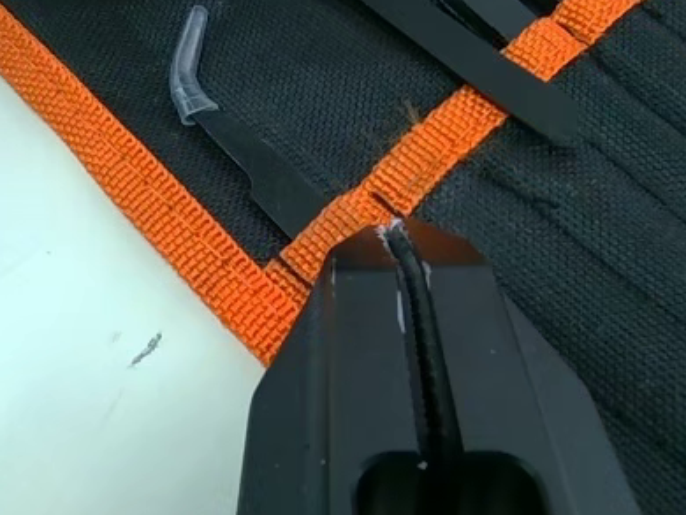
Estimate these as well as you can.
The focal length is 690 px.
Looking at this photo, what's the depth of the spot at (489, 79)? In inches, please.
4.5 in

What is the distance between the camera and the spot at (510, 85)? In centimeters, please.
11.4 cm

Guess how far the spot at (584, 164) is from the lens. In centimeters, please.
11.0 cm

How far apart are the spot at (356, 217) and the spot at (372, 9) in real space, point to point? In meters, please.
0.043 m

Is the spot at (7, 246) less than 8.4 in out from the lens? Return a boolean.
True

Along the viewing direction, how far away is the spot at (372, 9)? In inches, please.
4.8 in

